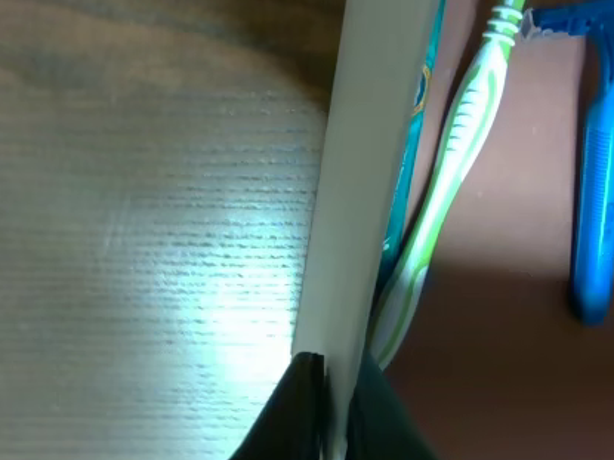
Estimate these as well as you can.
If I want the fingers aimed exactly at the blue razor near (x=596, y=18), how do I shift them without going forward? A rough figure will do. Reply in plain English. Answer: The planar move that aligns the end effector with the blue razor near (x=596, y=18) is 8 centimetres right and 6 centimetres up.
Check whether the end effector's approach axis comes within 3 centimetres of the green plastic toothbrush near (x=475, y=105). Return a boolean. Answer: False
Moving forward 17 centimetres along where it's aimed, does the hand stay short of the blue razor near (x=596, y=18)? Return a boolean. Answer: False
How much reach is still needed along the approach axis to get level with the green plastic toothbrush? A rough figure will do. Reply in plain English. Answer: The green plastic toothbrush lies ahead of the gripper tips, along the gripper axis, by 7 centimetres.
